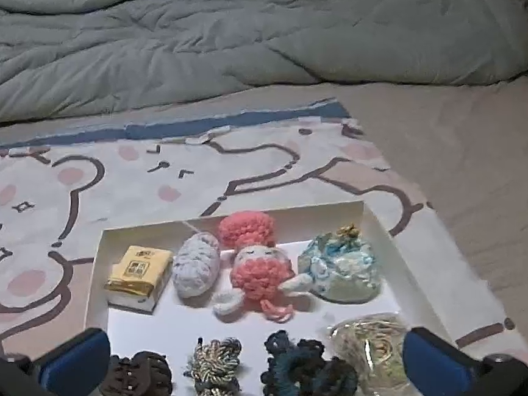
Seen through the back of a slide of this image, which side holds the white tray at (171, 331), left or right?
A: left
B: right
B
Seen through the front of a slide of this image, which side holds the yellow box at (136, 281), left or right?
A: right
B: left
B
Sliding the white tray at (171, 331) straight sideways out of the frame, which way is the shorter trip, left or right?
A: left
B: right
A
